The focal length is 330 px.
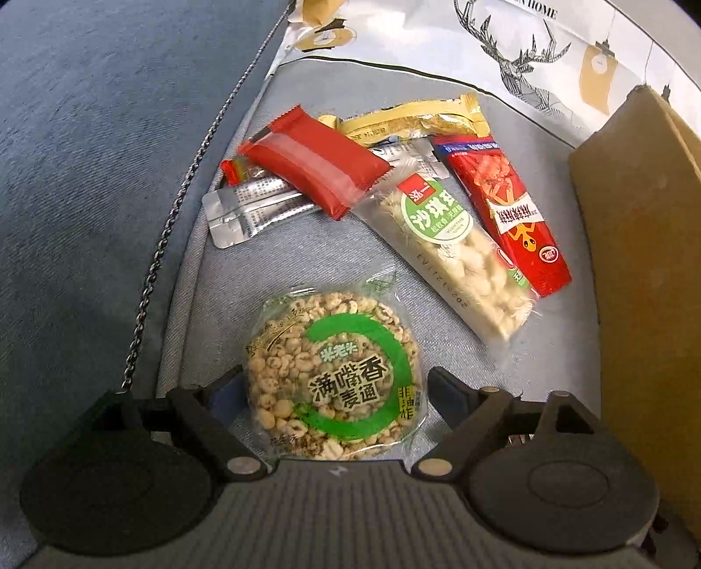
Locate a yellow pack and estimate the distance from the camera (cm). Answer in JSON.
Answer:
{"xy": [416, 120], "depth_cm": 18.7}

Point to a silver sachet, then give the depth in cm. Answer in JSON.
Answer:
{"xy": [250, 212], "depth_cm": 18.0}

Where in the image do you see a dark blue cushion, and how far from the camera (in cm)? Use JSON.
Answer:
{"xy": [109, 153], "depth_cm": 8.2}

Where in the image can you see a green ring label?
[337,377]

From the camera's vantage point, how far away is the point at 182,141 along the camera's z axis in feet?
0.437

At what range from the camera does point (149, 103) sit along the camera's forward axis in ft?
0.311

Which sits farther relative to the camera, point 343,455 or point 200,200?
point 200,200

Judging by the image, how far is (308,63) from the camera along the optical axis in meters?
0.242

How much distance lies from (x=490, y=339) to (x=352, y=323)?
0.284 ft

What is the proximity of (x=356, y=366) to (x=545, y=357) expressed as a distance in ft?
0.461

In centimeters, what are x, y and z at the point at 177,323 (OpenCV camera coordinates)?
(-8.7, 1.6, 15.6)

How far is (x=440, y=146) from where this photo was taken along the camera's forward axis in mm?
213

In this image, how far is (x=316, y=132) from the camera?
0.184 metres

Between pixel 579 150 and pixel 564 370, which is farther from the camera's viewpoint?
pixel 579 150

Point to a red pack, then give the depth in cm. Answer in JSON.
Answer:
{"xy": [313, 168], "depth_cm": 17.5}

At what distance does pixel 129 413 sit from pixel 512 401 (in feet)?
0.374

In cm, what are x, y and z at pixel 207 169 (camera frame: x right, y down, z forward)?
(-8.0, -7.5, 17.3)

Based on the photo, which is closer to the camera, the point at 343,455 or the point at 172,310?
the point at 343,455

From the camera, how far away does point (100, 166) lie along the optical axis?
7.9 centimetres

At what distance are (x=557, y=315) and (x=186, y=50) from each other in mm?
272

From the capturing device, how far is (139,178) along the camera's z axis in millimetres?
105

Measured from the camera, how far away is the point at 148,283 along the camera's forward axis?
0.130 meters

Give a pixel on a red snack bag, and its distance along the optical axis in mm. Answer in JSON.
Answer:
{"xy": [510, 209], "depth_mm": 207}
